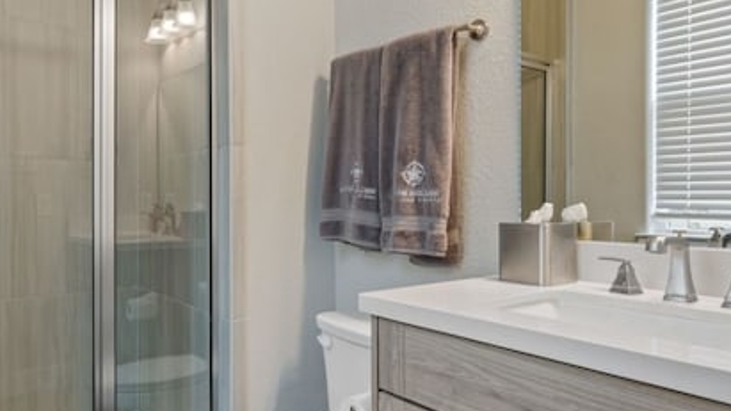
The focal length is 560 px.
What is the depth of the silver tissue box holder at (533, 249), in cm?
130.8
